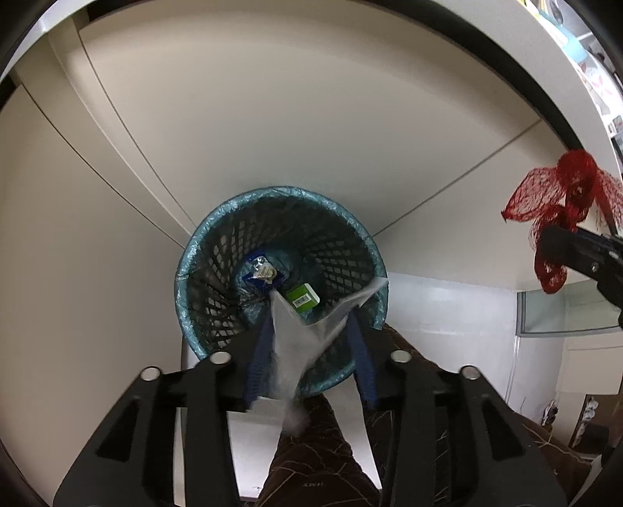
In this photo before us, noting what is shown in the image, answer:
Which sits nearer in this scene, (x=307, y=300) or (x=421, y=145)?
(x=421, y=145)

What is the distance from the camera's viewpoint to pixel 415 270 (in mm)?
731

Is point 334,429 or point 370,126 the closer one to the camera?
point 370,126

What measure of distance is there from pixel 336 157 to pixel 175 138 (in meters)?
0.181

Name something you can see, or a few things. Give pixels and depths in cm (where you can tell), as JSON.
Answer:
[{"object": "mesh bin", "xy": [203, 269]}, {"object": "blue packet", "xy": [259, 273], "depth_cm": 51.6}, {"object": "green carton", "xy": [302, 298], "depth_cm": 45.4}]

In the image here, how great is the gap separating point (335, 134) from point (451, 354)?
0.980m

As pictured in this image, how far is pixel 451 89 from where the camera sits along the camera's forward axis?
121mm

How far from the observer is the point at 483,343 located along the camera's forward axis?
828 millimetres

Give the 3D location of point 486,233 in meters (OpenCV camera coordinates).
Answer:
(0.316, -0.042, 0.344)

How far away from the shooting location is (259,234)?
427mm

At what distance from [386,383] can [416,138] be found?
8.17 inches

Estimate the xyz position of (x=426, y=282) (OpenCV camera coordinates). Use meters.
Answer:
(0.459, 0.100, 0.856)

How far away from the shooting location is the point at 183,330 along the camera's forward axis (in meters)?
0.259

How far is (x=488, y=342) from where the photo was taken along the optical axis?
0.832 m

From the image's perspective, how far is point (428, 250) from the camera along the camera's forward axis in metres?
0.497

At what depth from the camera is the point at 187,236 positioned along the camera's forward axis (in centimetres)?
57.9

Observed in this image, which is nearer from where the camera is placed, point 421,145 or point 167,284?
point 421,145

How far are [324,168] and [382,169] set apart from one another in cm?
6.6
